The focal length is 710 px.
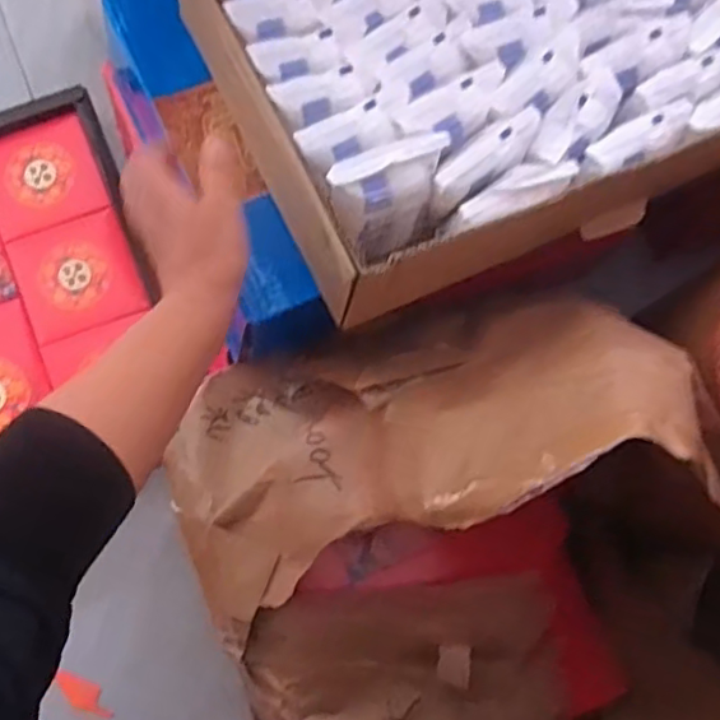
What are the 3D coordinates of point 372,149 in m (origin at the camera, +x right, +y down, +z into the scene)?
(0.004, -0.134, 0.482)

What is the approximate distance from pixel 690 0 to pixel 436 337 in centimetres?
28.5

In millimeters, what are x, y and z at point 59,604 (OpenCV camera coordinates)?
(-148, 120, 320)

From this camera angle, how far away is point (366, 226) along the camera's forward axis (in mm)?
495

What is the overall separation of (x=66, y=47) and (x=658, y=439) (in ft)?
2.760

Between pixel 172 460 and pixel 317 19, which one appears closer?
pixel 317 19

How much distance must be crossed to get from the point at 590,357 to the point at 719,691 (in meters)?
0.315

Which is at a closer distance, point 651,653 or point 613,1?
point 613,1

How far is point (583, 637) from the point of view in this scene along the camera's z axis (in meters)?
0.629

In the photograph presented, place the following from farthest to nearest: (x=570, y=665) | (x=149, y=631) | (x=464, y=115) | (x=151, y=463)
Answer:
(x=149, y=631) > (x=570, y=665) > (x=464, y=115) > (x=151, y=463)

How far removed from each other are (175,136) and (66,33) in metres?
0.481

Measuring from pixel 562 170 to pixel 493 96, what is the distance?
0.232 feet

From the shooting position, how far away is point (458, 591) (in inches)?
25.29

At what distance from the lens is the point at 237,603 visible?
0.589 metres

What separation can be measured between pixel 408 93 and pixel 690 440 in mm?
280

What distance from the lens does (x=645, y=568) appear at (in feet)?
2.116

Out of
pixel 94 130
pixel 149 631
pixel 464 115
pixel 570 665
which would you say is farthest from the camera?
pixel 94 130

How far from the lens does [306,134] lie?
47.4cm

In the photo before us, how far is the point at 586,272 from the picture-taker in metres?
0.898

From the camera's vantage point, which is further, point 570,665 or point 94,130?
point 94,130

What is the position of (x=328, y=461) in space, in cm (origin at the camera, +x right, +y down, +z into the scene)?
(-2.8, 8.2, 55.2)

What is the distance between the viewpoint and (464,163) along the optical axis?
1.586 ft

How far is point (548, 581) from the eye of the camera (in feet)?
2.096
